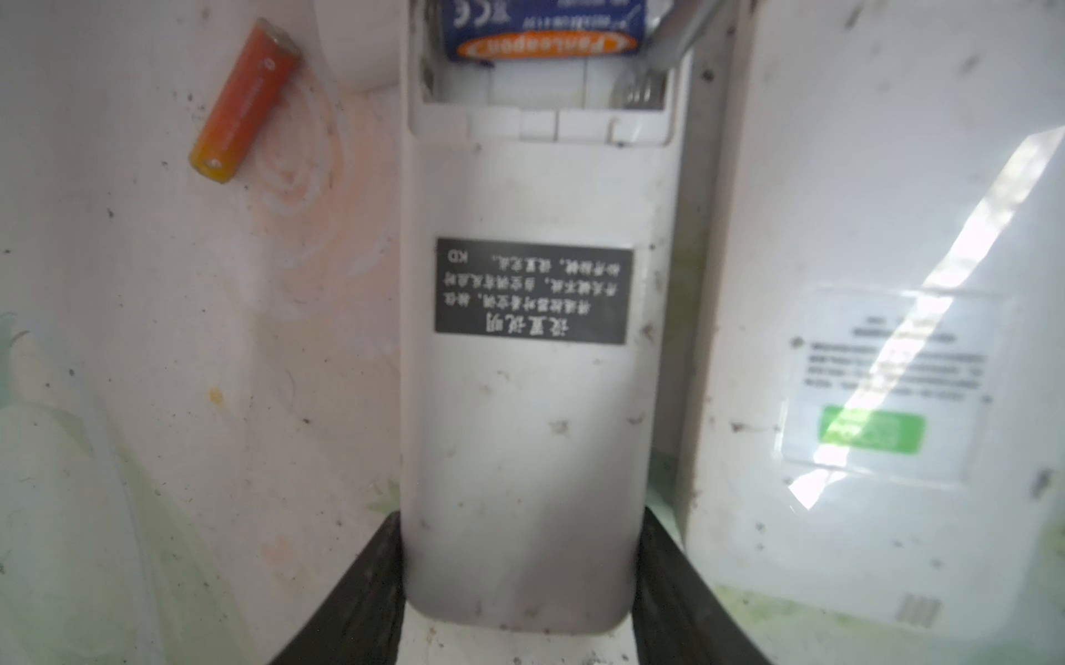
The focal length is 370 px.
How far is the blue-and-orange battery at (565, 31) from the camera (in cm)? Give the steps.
Real size ~ 3.7 cm
Opposite edges: (439, 31), (645, 31)
Apparent size = 645 - 439 = 206 px
Distance from the camera = focal length * real size / apparent size = 370 * 3.7 / 206 = 6.6 cm
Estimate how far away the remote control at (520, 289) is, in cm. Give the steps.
Real size ~ 10.9 cm
Opposite edges: (483, 626), (546, 63)
Apparent size = sqrt((546 - 483)**2 + (626 - 63)**2) = 567 px
Distance from the camera = focal length * real size / apparent size = 370 * 10.9 / 567 = 7.1 cm
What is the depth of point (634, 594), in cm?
8.4
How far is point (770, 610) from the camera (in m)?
0.094
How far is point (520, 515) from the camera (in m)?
0.077
